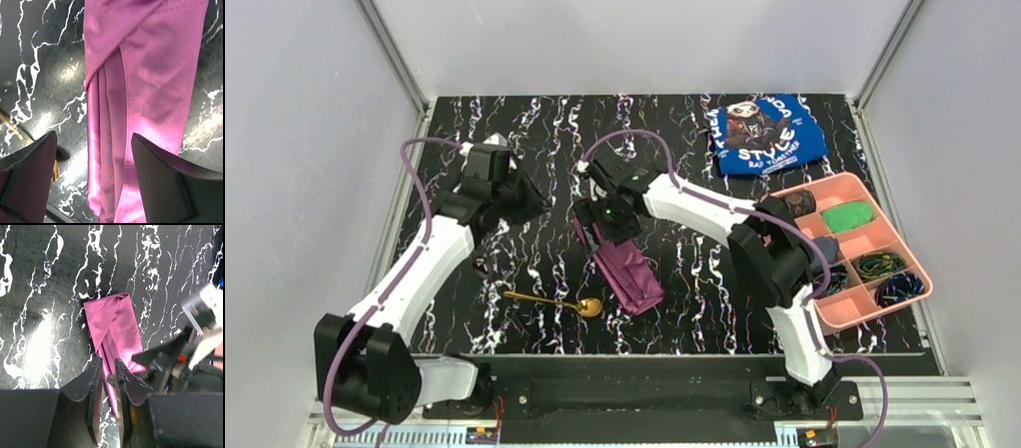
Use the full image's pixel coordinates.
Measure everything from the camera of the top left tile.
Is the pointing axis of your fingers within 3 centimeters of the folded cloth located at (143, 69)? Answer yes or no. No
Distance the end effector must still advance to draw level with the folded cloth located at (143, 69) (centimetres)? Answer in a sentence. Measured along the approach axis, the fingertips are short of the folded cloth located at (143, 69) by 3.5 centimeters.
